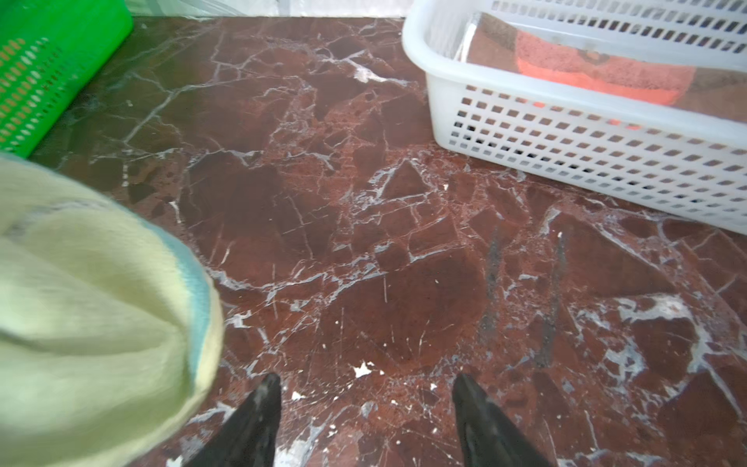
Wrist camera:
The cloth at 628,80 is on the left or the right of the end effector? Tell me briefly.
It's right for the cloth at 628,80.
Relative to the gripper, is the white basket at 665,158 on the left?
nope
how far do I still have to push forward to be even with the cloth at 628,80
[centimetres] Tell me briefly.
22.2 centimeters.
Forward distance along the gripper's pointing direction, fingertips to the white basket in centimetres? Tell me briefly.
Roughly 10.5 centimeters ahead of the tips.
Relative to the claw's center line in the wrist camera, how far up or down is the cloth at 628,80 in centimetres? Tell me briefly.
Offset is 9.8 centimeters up.
